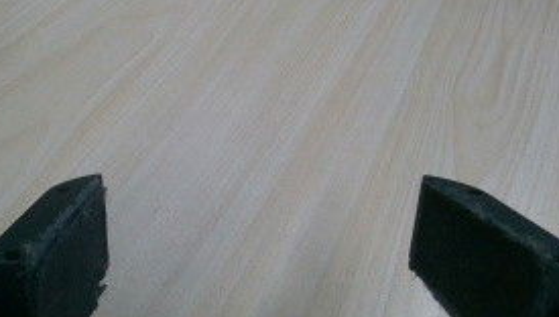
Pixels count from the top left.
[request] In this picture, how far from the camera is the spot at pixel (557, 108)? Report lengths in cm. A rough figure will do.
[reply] It's 22 centimetres away.
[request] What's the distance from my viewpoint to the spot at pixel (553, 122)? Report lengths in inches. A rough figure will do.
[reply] The camera is 8 inches from the spot at pixel (553, 122).
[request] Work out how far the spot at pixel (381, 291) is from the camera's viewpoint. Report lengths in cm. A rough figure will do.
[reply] About 15 centimetres from the camera.
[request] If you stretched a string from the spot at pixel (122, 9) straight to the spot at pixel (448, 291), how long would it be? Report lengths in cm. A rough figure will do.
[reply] It's about 21 centimetres.
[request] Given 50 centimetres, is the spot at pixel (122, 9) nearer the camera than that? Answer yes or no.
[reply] yes
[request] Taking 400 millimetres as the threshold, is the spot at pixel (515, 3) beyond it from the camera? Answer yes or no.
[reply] no
